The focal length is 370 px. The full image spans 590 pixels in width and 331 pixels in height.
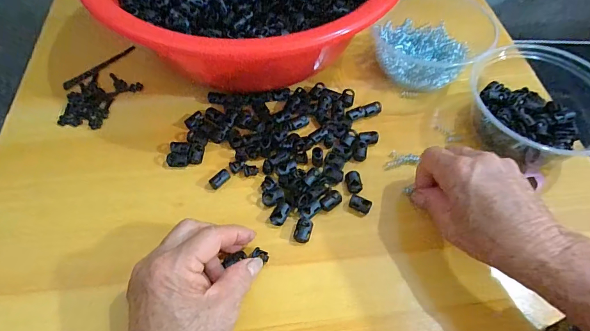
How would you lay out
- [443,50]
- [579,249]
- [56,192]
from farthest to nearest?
1. [443,50]
2. [56,192]
3. [579,249]

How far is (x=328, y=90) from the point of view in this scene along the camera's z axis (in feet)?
1.333

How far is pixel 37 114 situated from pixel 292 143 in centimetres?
26.7

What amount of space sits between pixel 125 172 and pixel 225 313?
182 mm

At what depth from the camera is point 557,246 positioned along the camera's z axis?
0.769ft

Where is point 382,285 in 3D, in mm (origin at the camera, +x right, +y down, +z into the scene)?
(71, 98, 298)

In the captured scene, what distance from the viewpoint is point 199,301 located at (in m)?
0.242

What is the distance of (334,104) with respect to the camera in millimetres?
394

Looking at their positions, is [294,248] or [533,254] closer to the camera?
[533,254]

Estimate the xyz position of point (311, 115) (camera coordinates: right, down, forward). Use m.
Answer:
(0.018, -0.053, 0.385)

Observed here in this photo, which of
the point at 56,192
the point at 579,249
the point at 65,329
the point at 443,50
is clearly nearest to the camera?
the point at 579,249

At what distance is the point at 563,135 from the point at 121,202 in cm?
42.3

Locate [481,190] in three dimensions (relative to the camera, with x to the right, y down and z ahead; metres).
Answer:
(0.132, 0.018, 0.258)

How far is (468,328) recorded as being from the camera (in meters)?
0.283

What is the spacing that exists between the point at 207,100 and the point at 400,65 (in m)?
0.215

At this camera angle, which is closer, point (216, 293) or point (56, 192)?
point (216, 293)

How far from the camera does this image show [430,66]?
1.311ft

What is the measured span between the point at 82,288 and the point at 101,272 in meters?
0.018

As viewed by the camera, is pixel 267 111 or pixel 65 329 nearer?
pixel 65 329

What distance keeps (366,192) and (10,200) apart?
0.322m

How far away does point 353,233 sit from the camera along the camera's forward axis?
1.059ft

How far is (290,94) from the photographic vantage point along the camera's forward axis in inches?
15.74

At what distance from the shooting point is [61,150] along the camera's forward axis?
36.1cm
